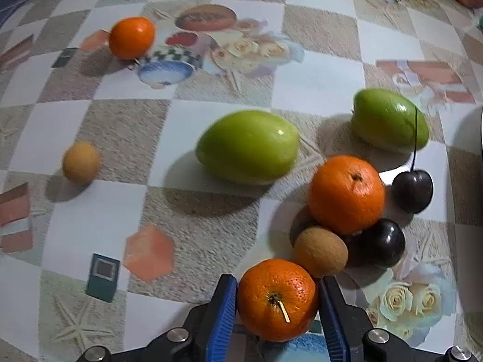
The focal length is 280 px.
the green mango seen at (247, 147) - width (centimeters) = 4.7
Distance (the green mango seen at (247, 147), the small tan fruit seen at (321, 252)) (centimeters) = 5.9
